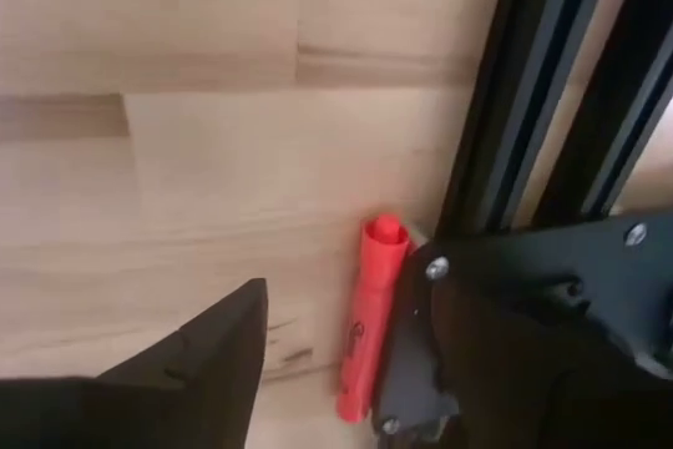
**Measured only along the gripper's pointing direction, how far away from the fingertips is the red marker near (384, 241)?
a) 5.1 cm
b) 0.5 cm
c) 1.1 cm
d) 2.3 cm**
a

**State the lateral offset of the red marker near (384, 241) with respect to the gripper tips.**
1.6 cm right.

